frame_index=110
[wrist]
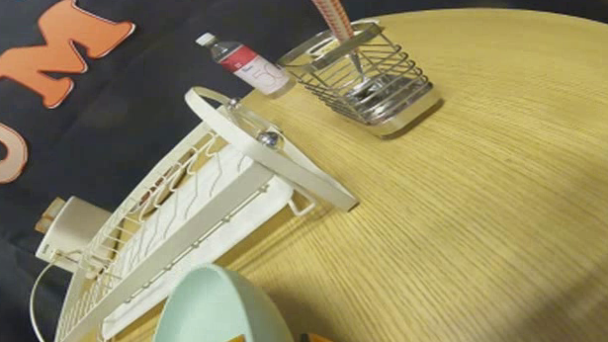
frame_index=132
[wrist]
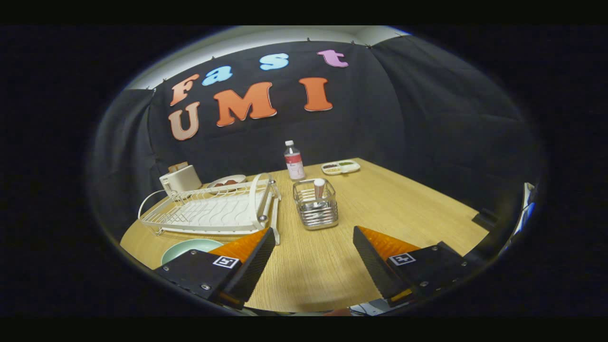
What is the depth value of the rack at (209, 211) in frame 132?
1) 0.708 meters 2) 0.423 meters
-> 2
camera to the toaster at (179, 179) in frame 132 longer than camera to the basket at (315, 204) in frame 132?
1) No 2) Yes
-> 2
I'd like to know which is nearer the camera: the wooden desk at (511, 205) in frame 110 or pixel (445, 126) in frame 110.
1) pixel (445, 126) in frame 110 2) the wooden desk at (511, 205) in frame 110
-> 2
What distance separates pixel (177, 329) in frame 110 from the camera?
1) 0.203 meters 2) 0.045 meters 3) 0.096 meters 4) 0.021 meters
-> 1
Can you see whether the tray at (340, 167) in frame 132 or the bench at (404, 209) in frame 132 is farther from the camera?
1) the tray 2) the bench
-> 1
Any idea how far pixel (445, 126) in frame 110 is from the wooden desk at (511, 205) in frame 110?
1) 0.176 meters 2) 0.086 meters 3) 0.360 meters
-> 2
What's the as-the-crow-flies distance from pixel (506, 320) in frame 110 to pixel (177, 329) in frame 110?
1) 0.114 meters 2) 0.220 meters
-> 2
